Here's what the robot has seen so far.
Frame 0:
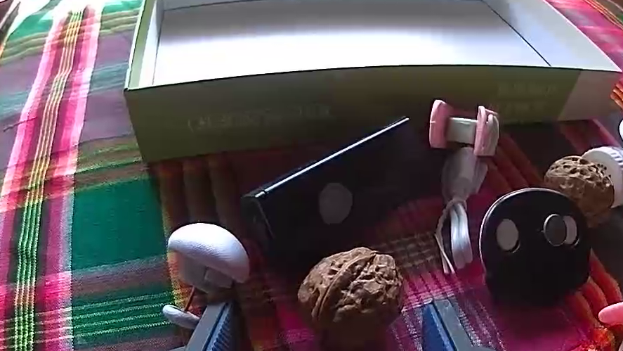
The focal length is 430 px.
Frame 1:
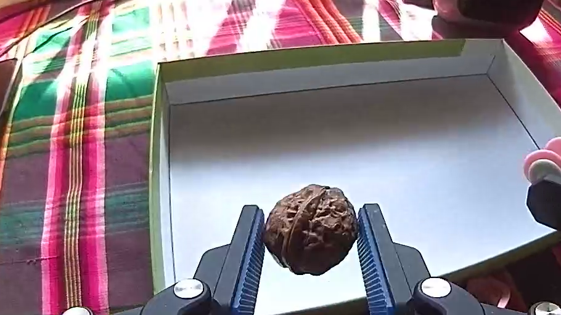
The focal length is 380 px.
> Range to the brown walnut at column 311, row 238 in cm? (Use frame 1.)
10.6 centimetres
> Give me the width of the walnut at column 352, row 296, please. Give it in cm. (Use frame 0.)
3.0 centimetres
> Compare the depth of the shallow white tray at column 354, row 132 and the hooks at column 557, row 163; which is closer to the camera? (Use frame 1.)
the hooks
